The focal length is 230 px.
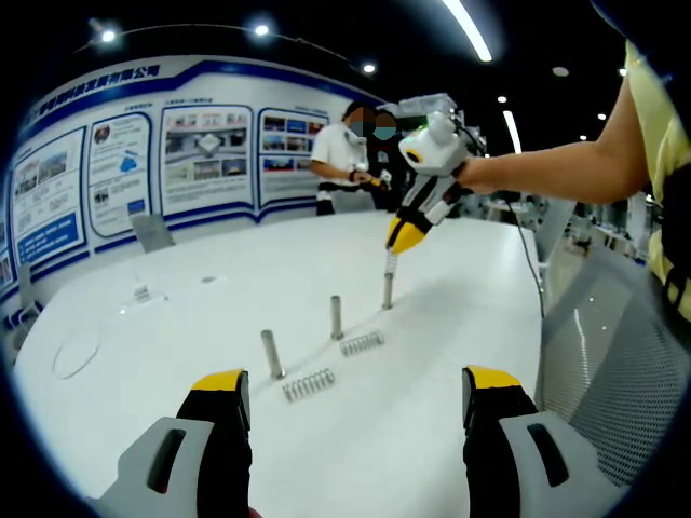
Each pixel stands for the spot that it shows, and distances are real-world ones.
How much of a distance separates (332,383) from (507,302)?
0.343 meters

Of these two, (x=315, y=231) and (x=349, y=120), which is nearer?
(x=315, y=231)

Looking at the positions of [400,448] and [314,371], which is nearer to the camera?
[400,448]

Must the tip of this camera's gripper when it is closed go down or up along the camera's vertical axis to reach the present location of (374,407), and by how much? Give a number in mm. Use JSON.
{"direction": "down", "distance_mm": 72}

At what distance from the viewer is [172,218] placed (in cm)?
156.8

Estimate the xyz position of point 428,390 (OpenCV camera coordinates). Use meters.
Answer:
(0.077, 0.125, 0.195)

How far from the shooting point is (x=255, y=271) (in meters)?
0.507

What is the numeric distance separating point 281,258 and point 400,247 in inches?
15.48

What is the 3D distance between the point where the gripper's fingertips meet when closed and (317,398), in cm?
10.8

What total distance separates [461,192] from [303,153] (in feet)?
8.492

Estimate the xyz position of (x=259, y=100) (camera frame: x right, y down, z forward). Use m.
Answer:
(-0.968, -1.742, 1.819)

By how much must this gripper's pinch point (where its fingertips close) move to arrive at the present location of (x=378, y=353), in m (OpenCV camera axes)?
(0.029, 0.046, 0.140)

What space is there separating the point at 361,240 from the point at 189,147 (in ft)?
6.346

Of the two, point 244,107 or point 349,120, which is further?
point 244,107

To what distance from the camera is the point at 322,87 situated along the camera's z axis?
7.520 feet

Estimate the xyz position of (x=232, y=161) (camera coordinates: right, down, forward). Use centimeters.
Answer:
(-116.3, -102.1, 186.4)

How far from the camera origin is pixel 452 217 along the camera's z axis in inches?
54.53

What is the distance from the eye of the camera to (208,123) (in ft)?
5.056

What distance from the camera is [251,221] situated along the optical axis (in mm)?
2205

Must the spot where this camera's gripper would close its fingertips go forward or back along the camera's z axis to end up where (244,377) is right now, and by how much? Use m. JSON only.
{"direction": "back", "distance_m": 0.022}

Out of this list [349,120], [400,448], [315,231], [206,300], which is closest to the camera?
[400,448]

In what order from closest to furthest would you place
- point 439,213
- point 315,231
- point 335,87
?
point 439,213 → point 315,231 → point 335,87

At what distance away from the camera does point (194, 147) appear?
1528 mm

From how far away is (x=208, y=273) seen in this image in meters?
0.492

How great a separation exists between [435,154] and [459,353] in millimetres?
249

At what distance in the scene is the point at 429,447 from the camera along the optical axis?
134 mm

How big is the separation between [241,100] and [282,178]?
40.46 inches
